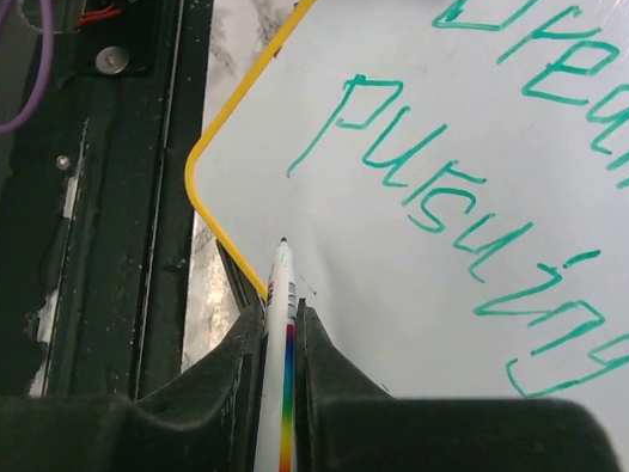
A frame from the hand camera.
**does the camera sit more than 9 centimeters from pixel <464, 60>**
Yes

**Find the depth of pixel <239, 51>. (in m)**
I'd say 0.414 meters.

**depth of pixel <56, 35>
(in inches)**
16.7 inches, roughly.

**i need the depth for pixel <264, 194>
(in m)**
I'd say 0.270 meters.

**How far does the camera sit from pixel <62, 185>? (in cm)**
The camera is 36.9 centimeters from pixel <62, 185>.

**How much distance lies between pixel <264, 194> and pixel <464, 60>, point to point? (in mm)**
Close to 126 millimeters.

